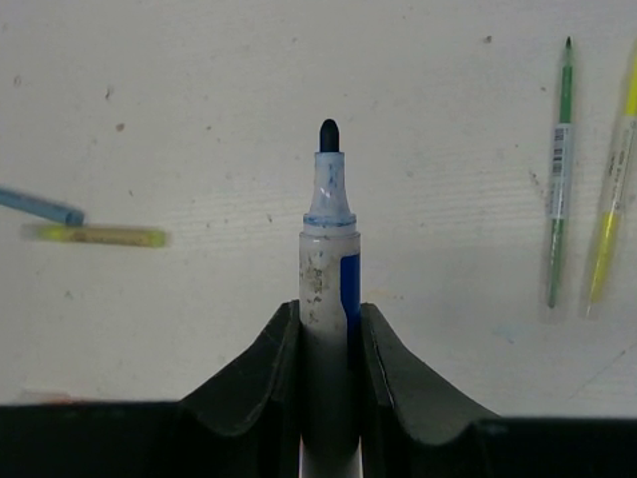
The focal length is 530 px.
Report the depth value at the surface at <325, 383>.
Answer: around 0.117 m
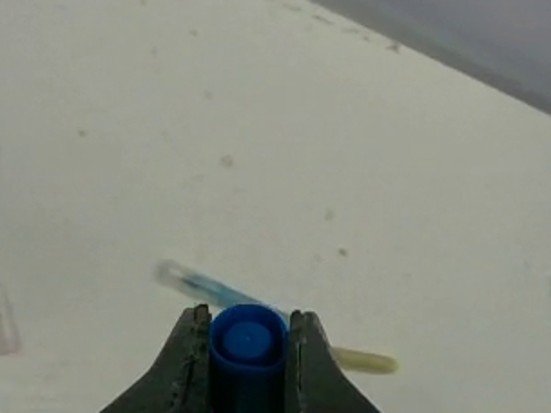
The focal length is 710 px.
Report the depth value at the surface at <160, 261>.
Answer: around 0.403 m
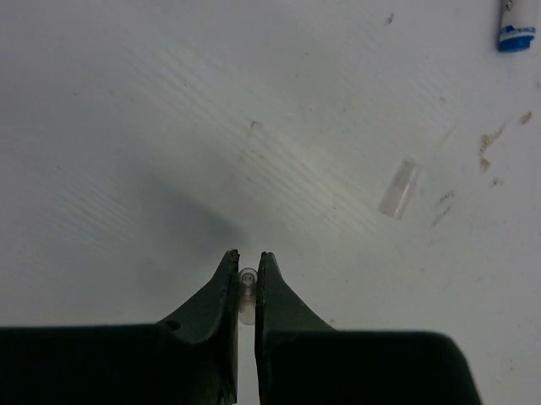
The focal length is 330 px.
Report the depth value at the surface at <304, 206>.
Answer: around 0.180 m
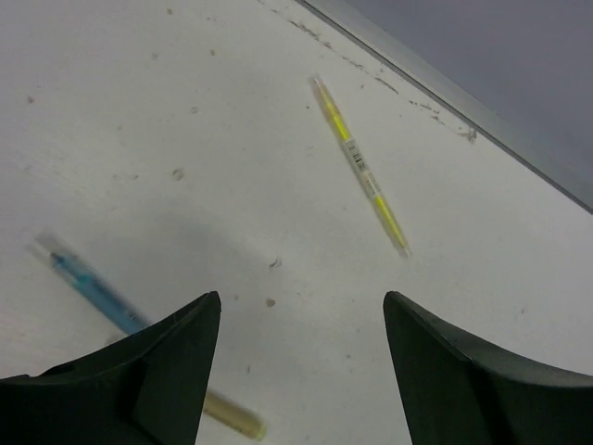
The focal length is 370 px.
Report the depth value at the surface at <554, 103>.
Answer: around 0.278 m
